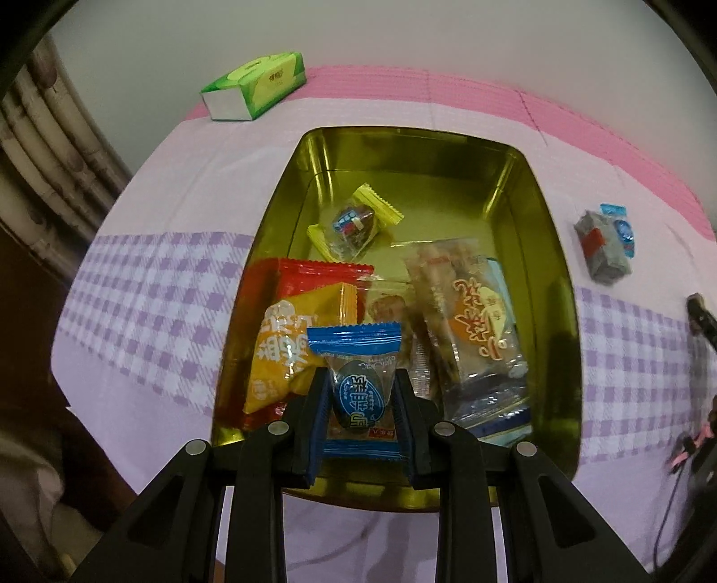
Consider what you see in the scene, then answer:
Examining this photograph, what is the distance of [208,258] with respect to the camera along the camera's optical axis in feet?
0.64

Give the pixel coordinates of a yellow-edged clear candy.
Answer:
(354, 224)

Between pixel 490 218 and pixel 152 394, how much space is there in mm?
294

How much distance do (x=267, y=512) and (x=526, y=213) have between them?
21.9cm

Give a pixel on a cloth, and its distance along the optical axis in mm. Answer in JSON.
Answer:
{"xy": [157, 287], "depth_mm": 189}

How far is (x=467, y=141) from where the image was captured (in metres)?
0.17

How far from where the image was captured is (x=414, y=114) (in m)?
0.26

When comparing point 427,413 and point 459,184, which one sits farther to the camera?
point 459,184

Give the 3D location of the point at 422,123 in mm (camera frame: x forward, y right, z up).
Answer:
(254, 70, 200)

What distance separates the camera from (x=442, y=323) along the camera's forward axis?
120 mm

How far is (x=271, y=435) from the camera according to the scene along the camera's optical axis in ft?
0.24

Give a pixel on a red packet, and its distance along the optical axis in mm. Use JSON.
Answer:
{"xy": [291, 278], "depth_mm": 168}

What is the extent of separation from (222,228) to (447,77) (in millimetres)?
411

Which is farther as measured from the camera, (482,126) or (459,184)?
(482,126)

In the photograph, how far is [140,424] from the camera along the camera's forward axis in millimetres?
145

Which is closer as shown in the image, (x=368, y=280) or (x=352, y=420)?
(x=352, y=420)

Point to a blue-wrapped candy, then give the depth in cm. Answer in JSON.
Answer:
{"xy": [359, 395], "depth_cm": 10.6}

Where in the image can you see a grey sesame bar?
(601, 246)

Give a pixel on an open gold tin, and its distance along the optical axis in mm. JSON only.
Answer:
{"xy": [556, 314], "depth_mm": 130}

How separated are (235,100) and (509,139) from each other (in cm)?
34.2

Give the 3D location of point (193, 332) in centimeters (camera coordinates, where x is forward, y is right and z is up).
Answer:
(17.0, -11.8, -2.0)

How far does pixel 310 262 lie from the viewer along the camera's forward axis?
0.17 metres

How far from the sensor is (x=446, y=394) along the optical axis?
0.12 meters
